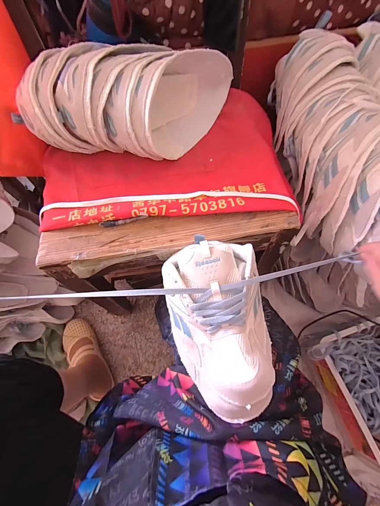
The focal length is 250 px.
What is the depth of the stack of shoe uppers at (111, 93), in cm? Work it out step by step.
Opposite edges: (16, 89), (223, 106)
True size: about 35.5 cm
Size in pixels = sqrt((223 - 16)^2 + (106 - 89)^2) = 208 px
Depth = focal length * true size / size in pixels = 250 * 35.5 / 208 = 42.7 cm
